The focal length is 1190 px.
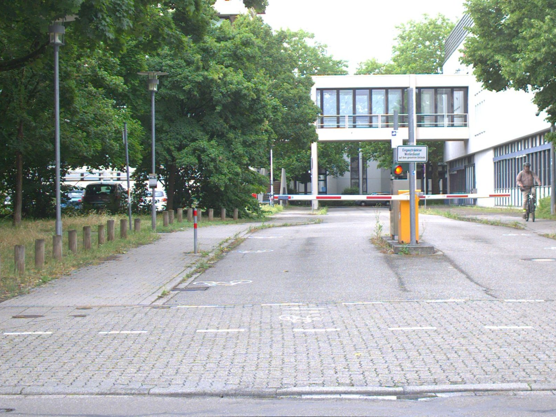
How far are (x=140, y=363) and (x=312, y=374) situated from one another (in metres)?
1.59

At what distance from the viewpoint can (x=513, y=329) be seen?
1244 cm

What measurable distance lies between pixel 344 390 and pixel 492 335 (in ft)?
9.93

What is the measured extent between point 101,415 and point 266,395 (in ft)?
4.79

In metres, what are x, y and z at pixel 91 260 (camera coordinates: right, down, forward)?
(-3.38, 0.93, 21.67)

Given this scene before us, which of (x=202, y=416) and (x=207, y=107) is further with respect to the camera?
(x=207, y=107)

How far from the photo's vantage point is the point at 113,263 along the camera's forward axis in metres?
21.3

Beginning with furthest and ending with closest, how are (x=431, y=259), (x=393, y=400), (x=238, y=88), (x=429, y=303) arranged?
(x=238, y=88) → (x=431, y=259) → (x=429, y=303) → (x=393, y=400)

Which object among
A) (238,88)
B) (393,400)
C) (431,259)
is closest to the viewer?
(393,400)

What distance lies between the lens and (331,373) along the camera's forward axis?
10.1 m

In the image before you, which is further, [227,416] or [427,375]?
[427,375]

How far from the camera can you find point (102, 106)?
3899 centimetres

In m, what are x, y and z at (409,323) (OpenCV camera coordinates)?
(1.44, 1.24, 12.99)

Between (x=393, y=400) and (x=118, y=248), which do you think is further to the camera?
(x=118, y=248)

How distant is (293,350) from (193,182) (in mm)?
35617

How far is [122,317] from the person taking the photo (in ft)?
45.6

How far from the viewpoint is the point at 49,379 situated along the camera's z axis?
1000cm

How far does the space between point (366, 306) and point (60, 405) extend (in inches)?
240

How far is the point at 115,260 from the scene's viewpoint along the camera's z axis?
21.9m

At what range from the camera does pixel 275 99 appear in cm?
4437

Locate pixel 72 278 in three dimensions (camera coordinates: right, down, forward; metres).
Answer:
(-3.14, 1.07, 18.23)

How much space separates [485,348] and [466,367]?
36.8 inches

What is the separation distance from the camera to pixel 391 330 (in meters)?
12.6
